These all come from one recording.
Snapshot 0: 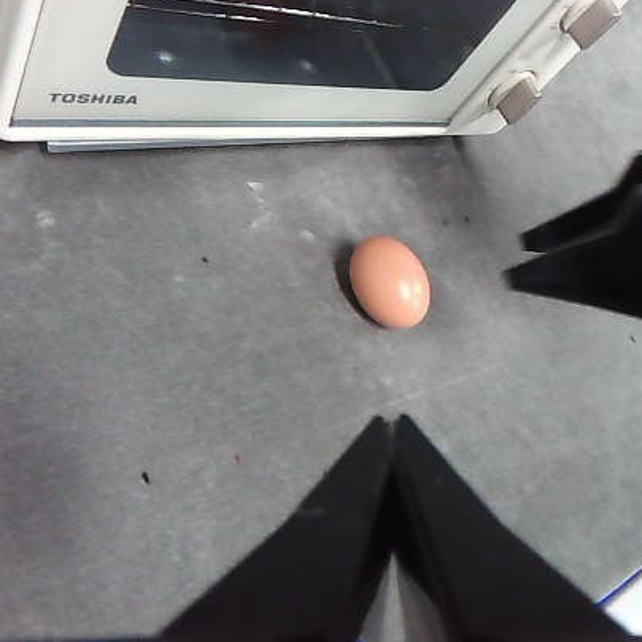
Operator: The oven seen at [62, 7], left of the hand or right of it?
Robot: Left
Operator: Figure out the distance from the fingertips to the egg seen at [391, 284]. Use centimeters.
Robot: Around 29.8 cm
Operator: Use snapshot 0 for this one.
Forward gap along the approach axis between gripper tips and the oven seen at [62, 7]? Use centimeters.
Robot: Around 19.7 cm
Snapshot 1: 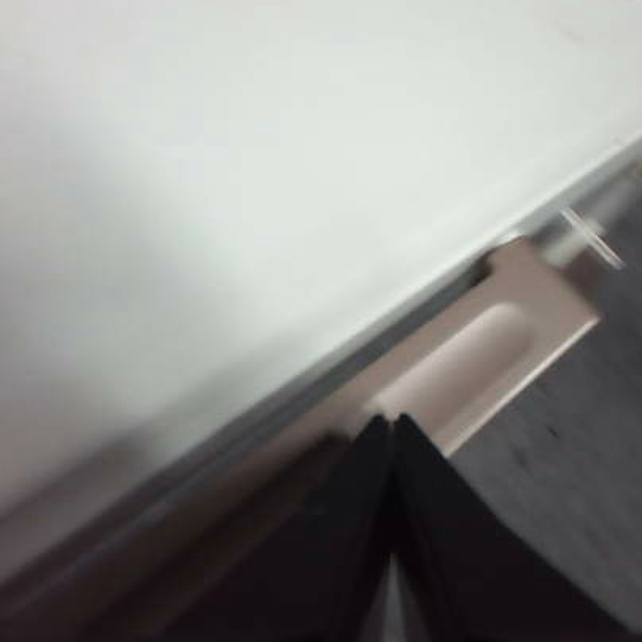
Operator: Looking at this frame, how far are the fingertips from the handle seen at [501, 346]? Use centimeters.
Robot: Around 3.0 cm
